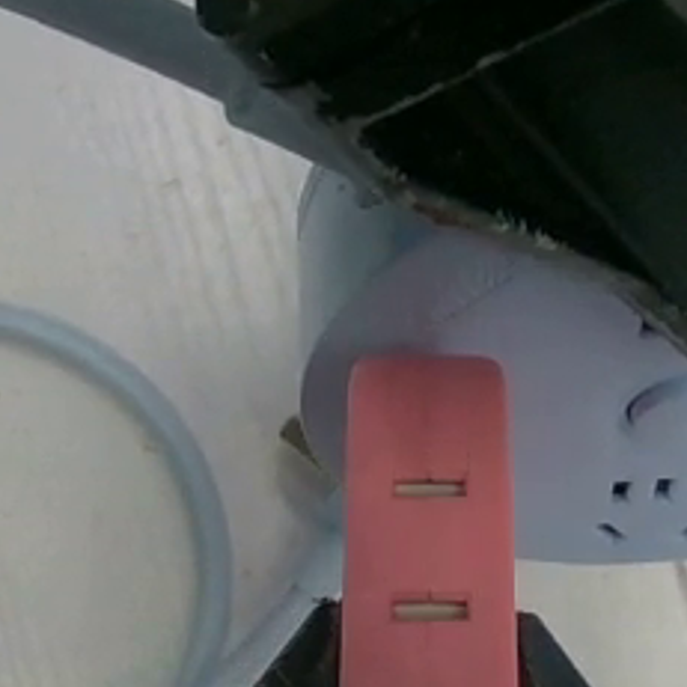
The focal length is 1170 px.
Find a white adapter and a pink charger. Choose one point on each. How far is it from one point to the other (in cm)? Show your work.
White adapter: at (646, 462), depth ≈ 16.1 cm
Pink charger: at (429, 599), depth ≈ 12.0 cm
Gap across the image ≈ 3.3 cm
Depth gap = 16.1 - 12.0 = 4.1 cm
Straight-line distance = √(gap across the image² + depth gap²) = √(3.3² + 4.1²) = 5.3 cm
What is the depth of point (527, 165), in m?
0.090
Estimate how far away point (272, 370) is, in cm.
27.5
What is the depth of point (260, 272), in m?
0.276
